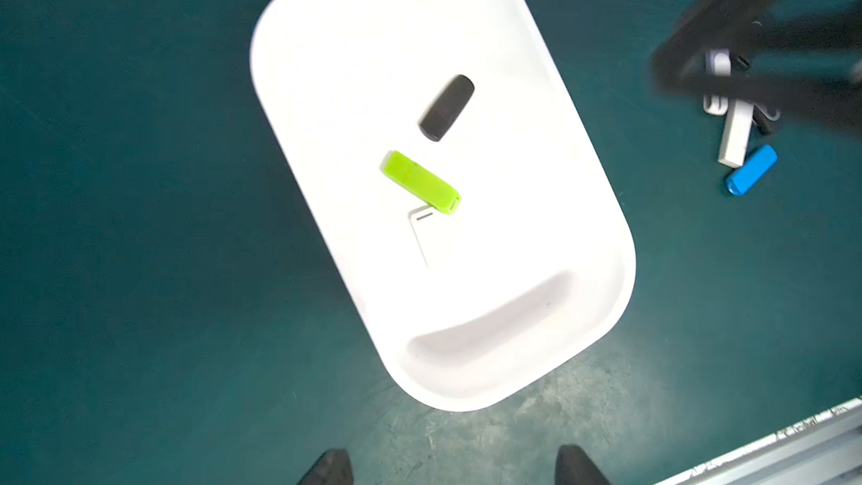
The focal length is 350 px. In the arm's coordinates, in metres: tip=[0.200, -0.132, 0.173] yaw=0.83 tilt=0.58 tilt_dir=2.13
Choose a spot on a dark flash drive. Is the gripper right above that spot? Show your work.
Dark flash drive: pixel (453, 100)
Where the gripper would land: (420, 337)
Offset right in the image ≈ 0.024 m
Offset up in the image ≈ 0.160 m
Image right, in the arm's axes = (cos(yaw), sin(yaw)) = (cos(0.83), sin(0.83)) = (0.675, 0.738)
Image up, in the arm's axes = (-sin(yaw), cos(yaw)) = (-0.738, 0.675)
Move = offset right × image right + offset up × image up = 0.024 × (0.675, 0.738) + 0.160 × (-0.738, 0.675) = (-0.102, 0.126) m
New position = tip + move = (0.200, -0.132) + (-0.102, 0.126) = (0.098, -0.006) m
Distance to move = √((-0.102)² + 0.126²) = 0.162 m
Lined up (within 0.02 m)? 0.162 ≥ 0.02, so no
